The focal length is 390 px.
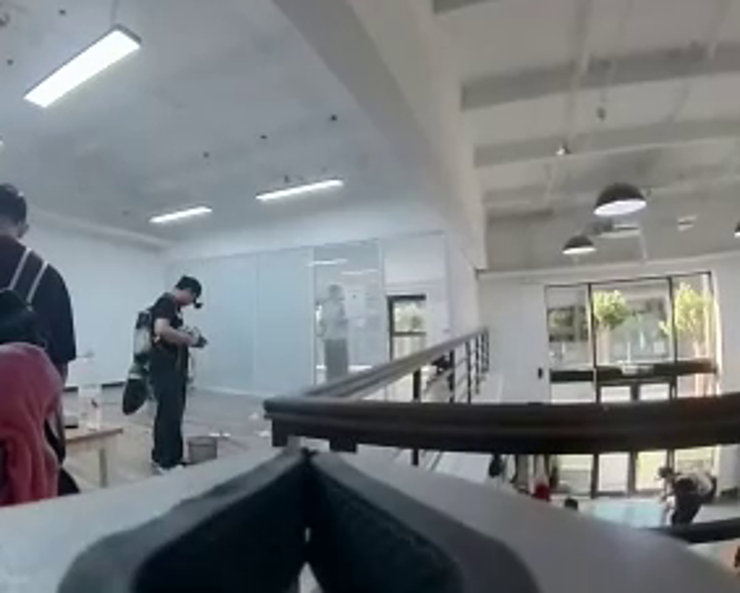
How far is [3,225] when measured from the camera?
32.06 inches

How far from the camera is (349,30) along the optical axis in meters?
1.12

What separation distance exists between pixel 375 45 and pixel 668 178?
669.5cm

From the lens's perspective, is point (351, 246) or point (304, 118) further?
point (351, 246)

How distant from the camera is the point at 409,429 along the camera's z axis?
737mm

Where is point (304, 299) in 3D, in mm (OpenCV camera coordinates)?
(-969, 46, 5817)

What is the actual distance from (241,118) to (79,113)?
201.3 cm

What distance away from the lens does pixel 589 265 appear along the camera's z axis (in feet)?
21.67

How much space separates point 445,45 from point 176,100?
2.93 metres

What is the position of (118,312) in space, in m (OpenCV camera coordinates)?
(-4.196, 0.349, 5.803)

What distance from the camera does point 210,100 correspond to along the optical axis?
12.430ft

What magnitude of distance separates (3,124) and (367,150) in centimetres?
492.3

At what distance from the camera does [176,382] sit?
275.6 centimetres

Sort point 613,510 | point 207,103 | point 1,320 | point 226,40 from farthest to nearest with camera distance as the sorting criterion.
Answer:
point 613,510, point 207,103, point 226,40, point 1,320

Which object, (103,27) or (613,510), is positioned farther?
(613,510)

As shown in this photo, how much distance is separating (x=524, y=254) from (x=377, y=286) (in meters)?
3.07

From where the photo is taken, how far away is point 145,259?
630.9 cm

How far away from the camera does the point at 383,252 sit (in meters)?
5.69

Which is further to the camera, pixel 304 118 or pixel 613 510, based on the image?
pixel 613 510

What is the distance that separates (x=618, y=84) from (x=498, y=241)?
376.9 cm

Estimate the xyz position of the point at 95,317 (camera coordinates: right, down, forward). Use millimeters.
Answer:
(-4371, 433, 5392)

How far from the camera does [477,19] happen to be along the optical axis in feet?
9.69

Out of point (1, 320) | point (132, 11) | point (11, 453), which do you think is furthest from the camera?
point (132, 11)
